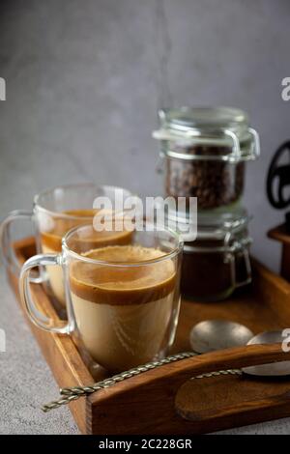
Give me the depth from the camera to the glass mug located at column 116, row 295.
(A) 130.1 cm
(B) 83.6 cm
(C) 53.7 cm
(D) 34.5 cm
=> (B) 83.6 cm
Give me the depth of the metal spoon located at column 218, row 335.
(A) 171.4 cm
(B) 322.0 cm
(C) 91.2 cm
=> (C) 91.2 cm
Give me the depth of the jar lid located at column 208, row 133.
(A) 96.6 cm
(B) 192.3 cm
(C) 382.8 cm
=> (A) 96.6 cm
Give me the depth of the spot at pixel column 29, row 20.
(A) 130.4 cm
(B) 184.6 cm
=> (A) 130.4 cm
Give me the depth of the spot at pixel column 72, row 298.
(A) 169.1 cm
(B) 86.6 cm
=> (B) 86.6 cm
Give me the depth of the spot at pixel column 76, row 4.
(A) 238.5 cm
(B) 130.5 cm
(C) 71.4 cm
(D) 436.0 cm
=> (B) 130.5 cm
